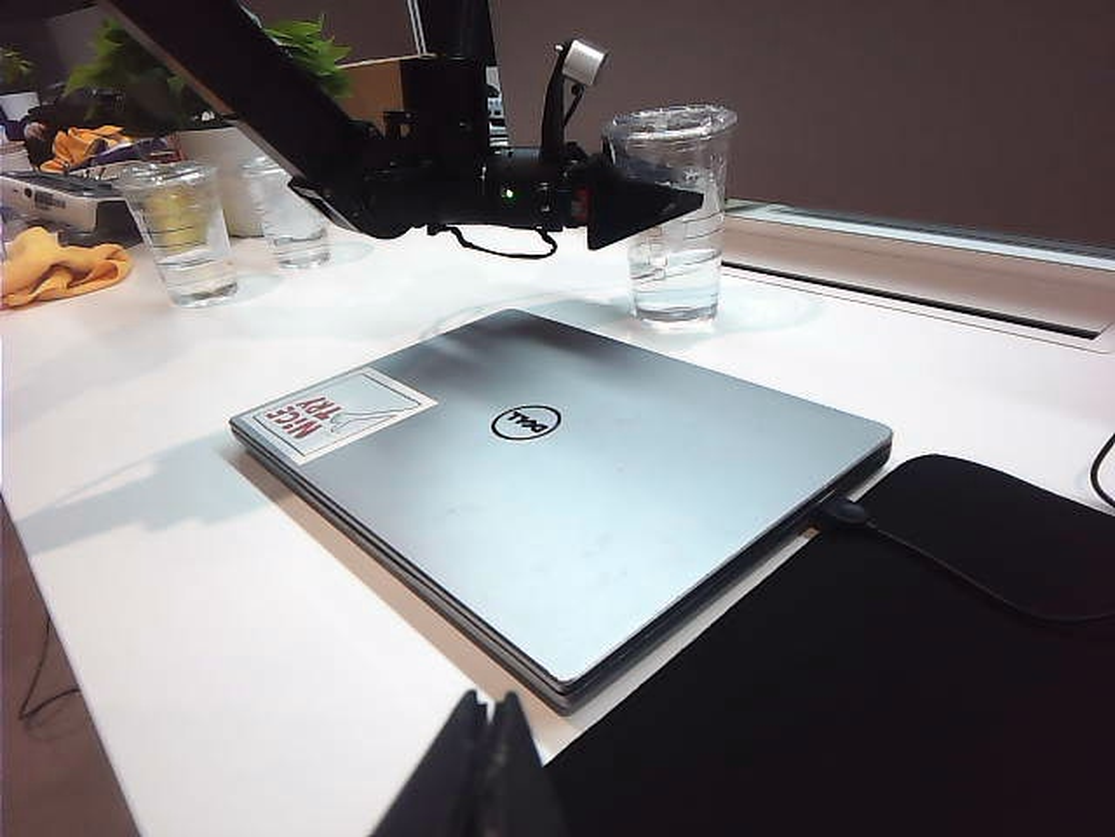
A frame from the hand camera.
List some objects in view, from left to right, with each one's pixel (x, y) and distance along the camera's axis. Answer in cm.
orange cloth: [37, 267]; 83.4 cm
orange cloth: [72, 147]; 130.8 cm
clear plastic cup: [176, 210]; 72.6 cm
silver laptop: [565, 496]; 38.0 cm
black desk mat: [863, 687]; 27.7 cm

